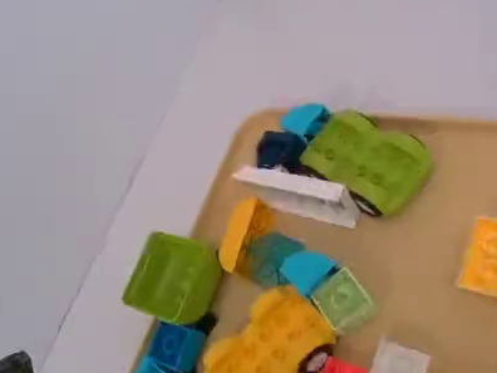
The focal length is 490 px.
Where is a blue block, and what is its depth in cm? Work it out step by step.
Pixel: (175, 348)
Edge pixels: (168, 367), (183, 327)
Span in pixels = √((183 - 168)² + (367 - 327)²) = 43 px
Real span ≈ 3.2 cm
Depth = focal length × real span / span in pixels = 490 × 3.2 / 43 = 36.5 cm
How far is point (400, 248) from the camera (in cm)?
34.5
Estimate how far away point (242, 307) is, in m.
0.387
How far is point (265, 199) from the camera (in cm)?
40.9
